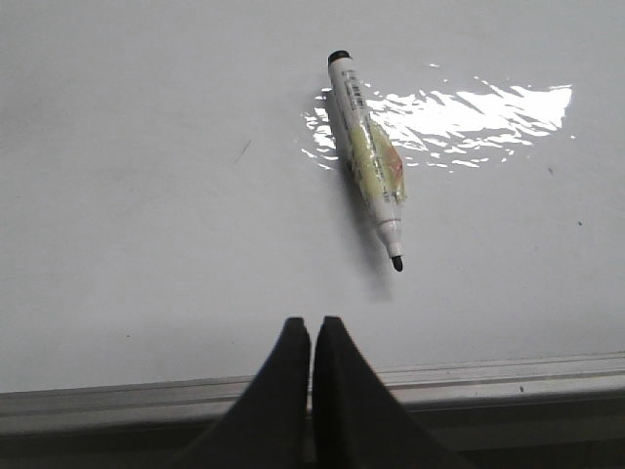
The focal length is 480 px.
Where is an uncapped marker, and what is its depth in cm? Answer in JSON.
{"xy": [369, 161], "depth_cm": 25.3}
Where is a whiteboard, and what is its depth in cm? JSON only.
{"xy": [147, 215], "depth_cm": 26.6}
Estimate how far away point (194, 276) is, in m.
0.26
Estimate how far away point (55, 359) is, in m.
0.24
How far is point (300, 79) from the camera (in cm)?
29.7
